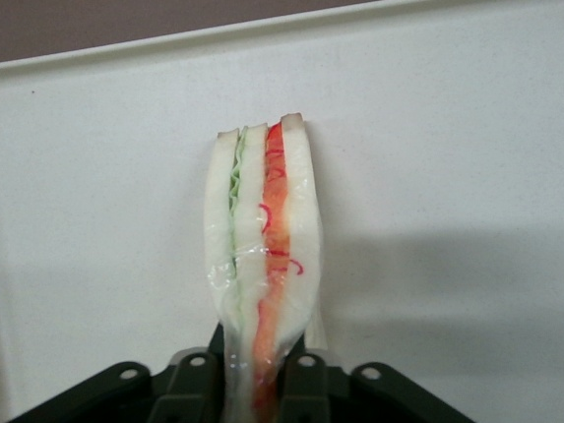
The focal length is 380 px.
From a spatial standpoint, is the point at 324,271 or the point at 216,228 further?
the point at 324,271

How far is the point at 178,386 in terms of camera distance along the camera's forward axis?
0.106 meters

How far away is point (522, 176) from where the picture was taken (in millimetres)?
195

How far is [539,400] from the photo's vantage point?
0.663 feet

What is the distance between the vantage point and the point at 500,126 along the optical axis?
0.638 feet

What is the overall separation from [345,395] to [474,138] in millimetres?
152

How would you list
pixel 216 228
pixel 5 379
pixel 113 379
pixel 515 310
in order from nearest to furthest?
pixel 113 379
pixel 216 228
pixel 515 310
pixel 5 379

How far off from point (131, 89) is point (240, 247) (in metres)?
0.134

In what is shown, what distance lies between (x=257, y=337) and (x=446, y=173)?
0.445 feet

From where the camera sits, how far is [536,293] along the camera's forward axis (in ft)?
0.650

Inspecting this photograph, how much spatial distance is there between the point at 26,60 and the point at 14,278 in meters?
0.132

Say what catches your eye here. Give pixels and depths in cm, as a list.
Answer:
- tray (470, 166): 19.8 cm

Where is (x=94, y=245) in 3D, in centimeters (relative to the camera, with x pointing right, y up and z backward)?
(-11.1, -2.0, -23.0)

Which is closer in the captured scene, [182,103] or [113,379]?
[113,379]

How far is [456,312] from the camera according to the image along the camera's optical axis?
8.05 inches

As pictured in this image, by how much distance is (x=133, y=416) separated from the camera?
105 millimetres

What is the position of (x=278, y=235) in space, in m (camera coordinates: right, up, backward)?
(-0.001, -0.009, -0.142)

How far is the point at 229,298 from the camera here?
13.5 cm
